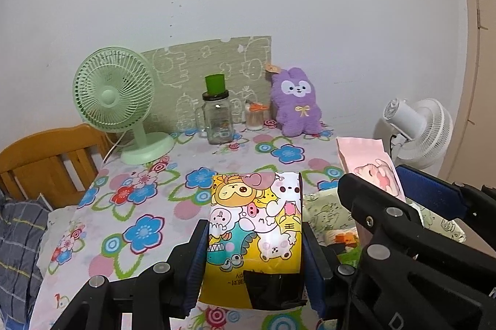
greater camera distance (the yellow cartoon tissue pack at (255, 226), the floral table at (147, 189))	The floral table
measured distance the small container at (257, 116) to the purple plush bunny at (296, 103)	12.2 cm
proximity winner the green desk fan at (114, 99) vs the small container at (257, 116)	The green desk fan
